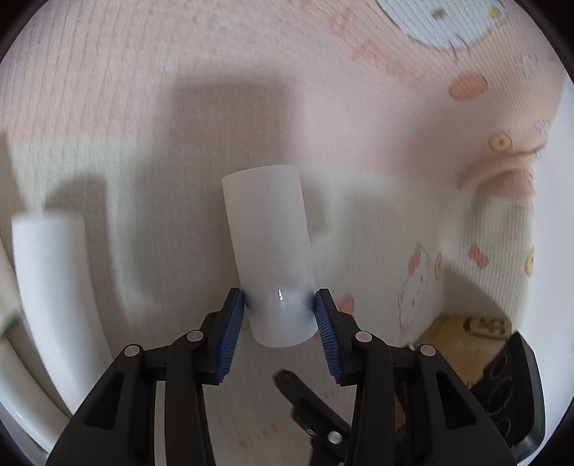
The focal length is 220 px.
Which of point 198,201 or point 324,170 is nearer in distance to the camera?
point 198,201

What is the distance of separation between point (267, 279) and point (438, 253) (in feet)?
1.304

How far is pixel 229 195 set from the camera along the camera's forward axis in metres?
0.110

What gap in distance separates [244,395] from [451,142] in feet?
1.401

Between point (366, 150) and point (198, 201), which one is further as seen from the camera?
point (366, 150)

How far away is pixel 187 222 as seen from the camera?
0.118m

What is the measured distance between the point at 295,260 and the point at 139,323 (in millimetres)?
97

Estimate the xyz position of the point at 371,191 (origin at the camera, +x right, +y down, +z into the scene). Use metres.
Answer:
(0.094, -0.051, 0.219)

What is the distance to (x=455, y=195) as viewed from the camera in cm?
36.0

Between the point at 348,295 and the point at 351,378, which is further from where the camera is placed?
the point at 348,295

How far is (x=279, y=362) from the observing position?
0.151m

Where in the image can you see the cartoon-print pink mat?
(107, 90)

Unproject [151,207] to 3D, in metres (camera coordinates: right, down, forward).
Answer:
(-0.073, -0.017, 0.106)

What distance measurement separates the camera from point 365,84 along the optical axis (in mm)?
167

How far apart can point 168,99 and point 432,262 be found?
1.422 feet

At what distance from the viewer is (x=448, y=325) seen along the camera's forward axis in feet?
1.082

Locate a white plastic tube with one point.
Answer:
(268,251)

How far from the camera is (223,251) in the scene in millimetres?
130

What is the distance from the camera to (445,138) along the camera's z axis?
0.811 ft
